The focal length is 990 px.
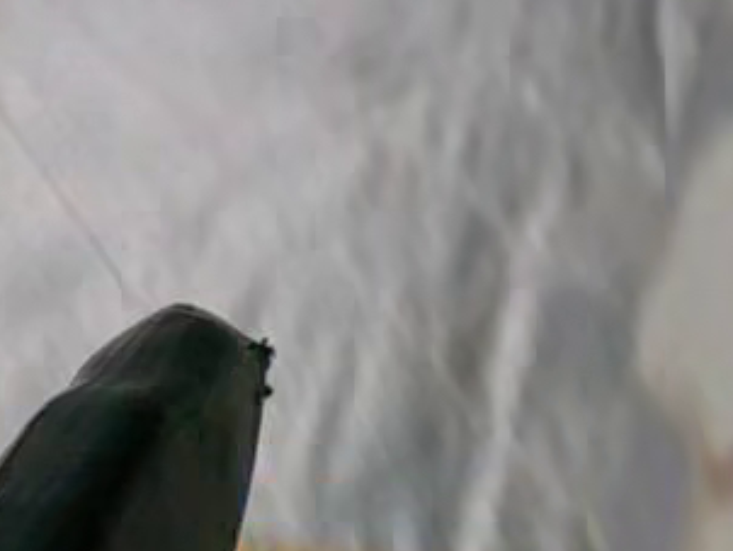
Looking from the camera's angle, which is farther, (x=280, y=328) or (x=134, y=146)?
(x=134, y=146)

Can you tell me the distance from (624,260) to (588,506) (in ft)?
0.539

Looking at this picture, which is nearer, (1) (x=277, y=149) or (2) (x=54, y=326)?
(2) (x=54, y=326)

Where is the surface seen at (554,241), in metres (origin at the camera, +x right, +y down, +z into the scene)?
(0.101, -0.018, 0.521)

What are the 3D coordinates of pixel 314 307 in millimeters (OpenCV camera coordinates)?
(-25, 16, 503)

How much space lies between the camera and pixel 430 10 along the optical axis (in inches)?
31.72

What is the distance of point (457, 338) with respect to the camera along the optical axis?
46.7 cm

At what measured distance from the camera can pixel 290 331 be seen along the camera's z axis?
491 millimetres

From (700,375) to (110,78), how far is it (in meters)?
0.618

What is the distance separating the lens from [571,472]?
39.0cm

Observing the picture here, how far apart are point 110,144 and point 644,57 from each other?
1.214ft

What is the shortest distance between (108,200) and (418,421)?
0.952 feet

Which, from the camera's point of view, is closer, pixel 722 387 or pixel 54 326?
pixel 722 387

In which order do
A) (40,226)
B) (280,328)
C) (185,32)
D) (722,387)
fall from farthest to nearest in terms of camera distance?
(185,32), (40,226), (280,328), (722,387)

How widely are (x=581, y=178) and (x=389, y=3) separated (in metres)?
0.330

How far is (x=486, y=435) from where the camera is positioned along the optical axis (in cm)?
41.3

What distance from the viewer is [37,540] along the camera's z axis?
6.4 centimetres

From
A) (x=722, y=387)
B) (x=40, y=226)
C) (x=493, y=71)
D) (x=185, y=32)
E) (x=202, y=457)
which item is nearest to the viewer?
(x=202, y=457)

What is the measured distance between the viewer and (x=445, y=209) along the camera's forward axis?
22.06 inches

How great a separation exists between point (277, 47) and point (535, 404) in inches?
17.89

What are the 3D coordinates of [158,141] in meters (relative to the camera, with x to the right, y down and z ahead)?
(-0.135, -0.088, 0.685)

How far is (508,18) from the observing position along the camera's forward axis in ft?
2.527

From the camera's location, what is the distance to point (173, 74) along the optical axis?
30.50 inches
